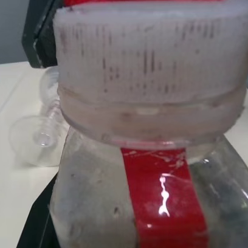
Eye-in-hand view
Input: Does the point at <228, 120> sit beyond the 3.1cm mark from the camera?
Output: yes
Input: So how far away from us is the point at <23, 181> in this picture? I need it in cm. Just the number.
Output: 25.1
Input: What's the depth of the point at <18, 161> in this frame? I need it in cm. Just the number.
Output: 27.6
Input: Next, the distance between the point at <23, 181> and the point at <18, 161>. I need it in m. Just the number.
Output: 0.036
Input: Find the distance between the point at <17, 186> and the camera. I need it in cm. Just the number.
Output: 24.6
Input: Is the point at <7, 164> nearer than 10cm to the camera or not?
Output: no
